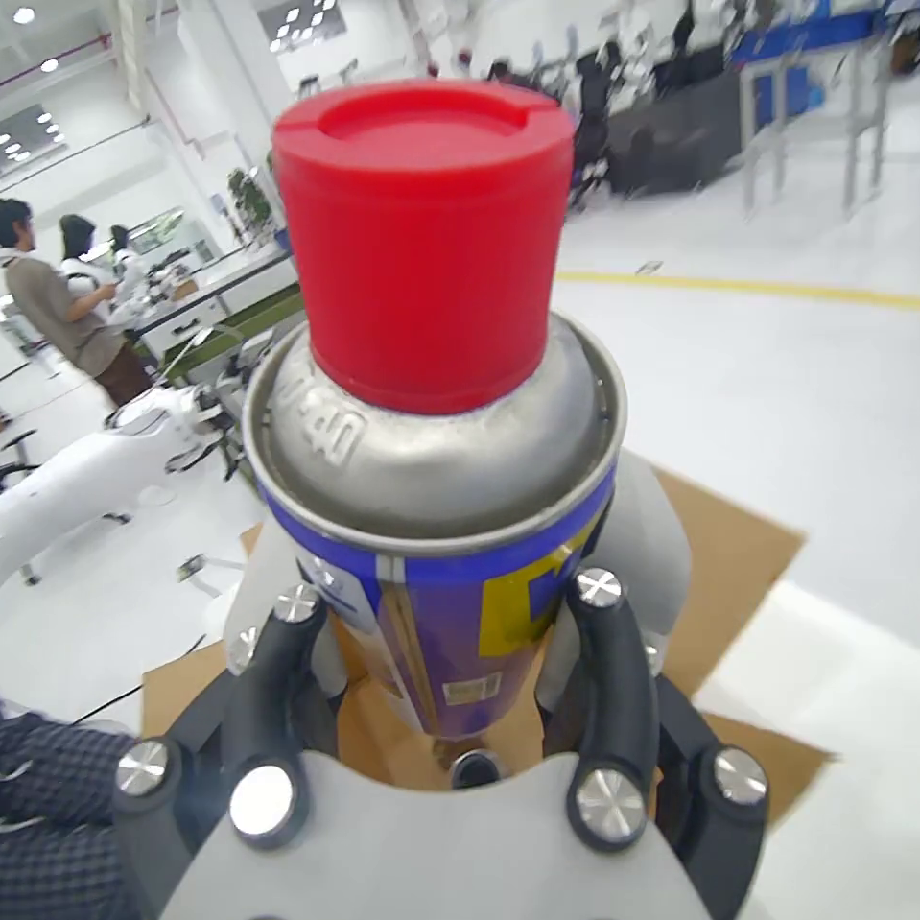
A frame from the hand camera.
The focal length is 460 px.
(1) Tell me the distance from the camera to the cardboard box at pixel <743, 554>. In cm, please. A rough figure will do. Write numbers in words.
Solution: twenty-seven centimetres
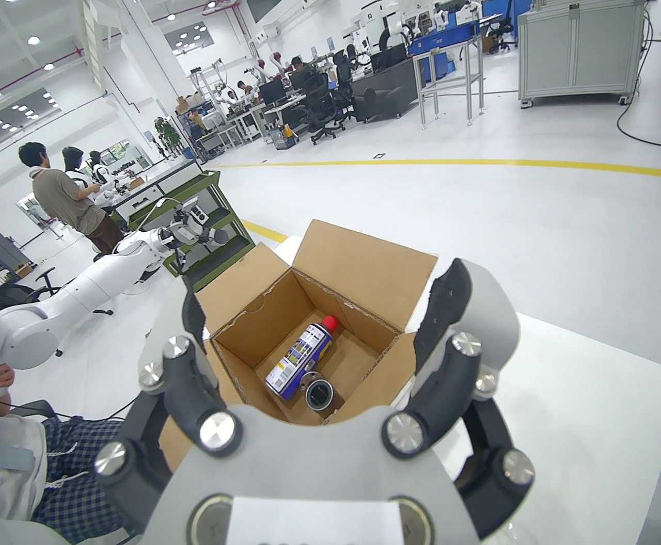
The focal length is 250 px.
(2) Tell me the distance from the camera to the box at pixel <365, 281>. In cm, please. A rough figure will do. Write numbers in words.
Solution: forty-one centimetres
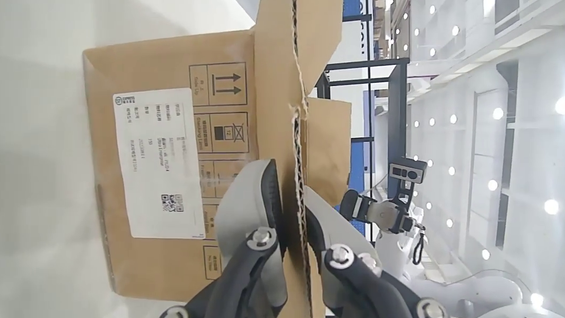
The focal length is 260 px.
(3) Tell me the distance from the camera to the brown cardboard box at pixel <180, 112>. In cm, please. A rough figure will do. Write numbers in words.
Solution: twenty centimetres
